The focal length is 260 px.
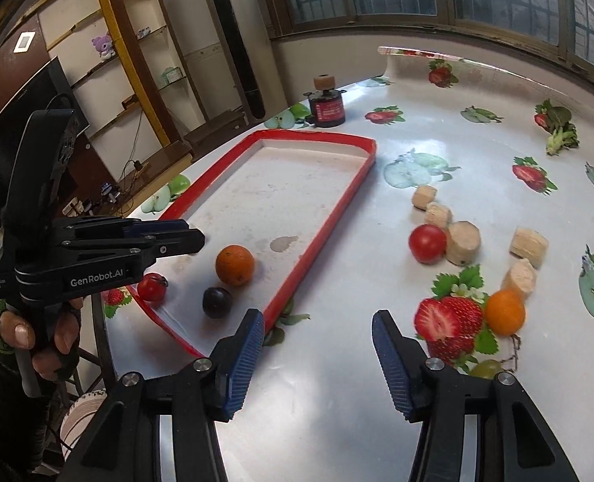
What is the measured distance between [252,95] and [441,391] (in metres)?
2.09

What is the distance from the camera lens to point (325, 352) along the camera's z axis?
17.8 centimetres

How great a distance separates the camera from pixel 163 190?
0.38 m

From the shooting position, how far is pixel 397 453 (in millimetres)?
115

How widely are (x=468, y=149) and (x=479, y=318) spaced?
0.26 metres

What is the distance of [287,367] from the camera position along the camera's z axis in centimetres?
17.7

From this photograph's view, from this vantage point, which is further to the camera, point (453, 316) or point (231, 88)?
point (231, 88)

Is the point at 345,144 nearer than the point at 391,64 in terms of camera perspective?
Yes

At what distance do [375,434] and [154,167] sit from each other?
2034 millimetres

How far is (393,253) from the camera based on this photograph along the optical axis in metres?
0.22

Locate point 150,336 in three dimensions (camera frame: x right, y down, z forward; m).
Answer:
(-0.153, 0.096, 0.222)

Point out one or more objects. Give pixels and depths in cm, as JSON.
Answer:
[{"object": "tabletop", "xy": [331, 421], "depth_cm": 14.3}, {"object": "loose small orange", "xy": [505, 311], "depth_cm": 13.1}]

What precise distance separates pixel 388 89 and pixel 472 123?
0.745 feet

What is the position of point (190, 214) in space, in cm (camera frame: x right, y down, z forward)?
(-14.6, -3.7, 33.1)

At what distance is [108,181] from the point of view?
1.64 meters

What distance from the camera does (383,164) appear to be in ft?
1.01

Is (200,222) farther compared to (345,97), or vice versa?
(345,97)

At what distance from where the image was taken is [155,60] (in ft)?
4.58
